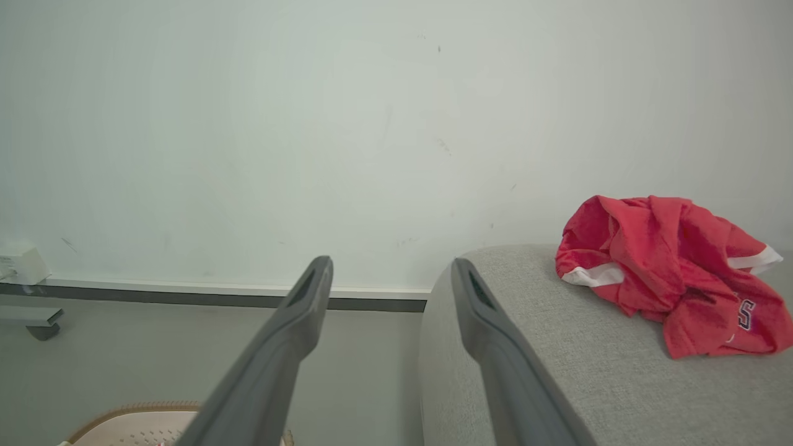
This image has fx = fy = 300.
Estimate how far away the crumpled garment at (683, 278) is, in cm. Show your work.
Physical size ≈ 10.3 cm
Opposite edges: (656, 321), (722, 218)
Size in pixels = sqrt((722 - 656)^2 + (321 - 218)^2) = 122 px
Depth = focal length * physical size / size in pixels = 300 * 10.3 / 122 = 25.3 cm
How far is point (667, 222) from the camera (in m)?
0.246
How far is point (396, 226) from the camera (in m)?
0.685
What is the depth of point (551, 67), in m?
0.525
